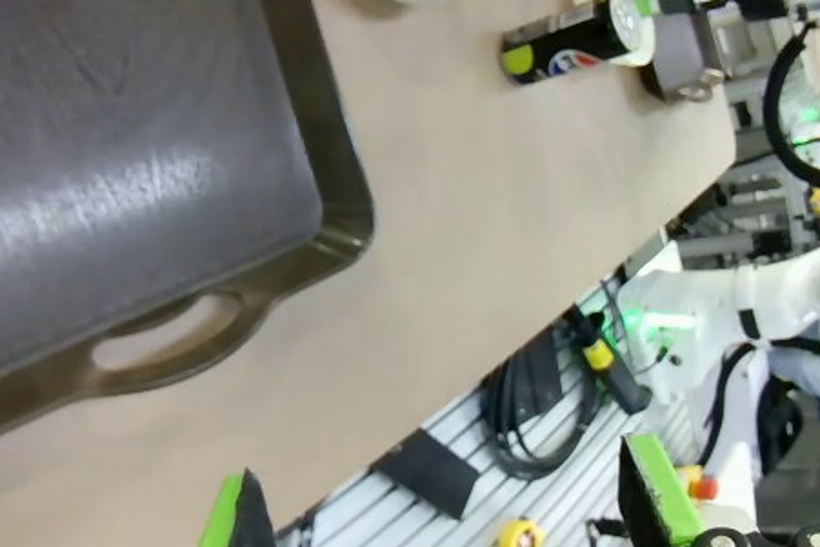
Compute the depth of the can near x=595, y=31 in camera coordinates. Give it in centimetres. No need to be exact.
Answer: Looks like 48 cm.
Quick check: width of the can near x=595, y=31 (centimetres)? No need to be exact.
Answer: Probably around 5 cm.
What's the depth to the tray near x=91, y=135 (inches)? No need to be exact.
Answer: The depth is 12 in.
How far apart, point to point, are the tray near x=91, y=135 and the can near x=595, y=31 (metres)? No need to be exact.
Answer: roughly 0.37 m
